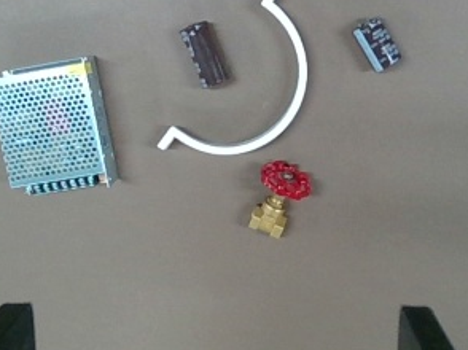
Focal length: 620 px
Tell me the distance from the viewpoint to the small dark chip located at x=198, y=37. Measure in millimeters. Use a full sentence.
Along the camera's viewing axis, the small dark chip located at x=198, y=37 is 593mm out.
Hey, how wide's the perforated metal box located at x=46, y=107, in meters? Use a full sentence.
The estimated width of the perforated metal box located at x=46, y=107 is 0.103m.
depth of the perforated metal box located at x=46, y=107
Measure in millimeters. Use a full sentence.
From the viewpoint of this photo, the perforated metal box located at x=46, y=107 is 593mm away.
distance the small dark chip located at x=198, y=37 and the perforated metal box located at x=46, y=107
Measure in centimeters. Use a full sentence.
The Euclidean distance from the small dark chip located at x=198, y=37 to the perforated metal box located at x=46, y=107 measures 16.1cm.
